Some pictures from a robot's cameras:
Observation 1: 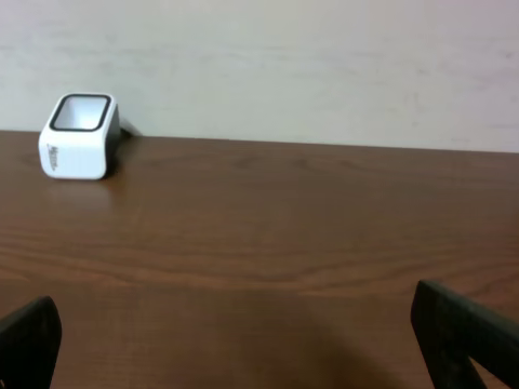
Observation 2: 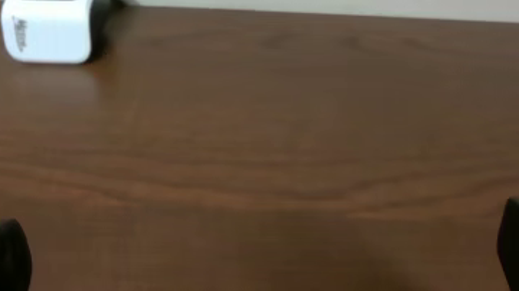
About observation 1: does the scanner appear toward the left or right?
left
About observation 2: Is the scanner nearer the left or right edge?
left
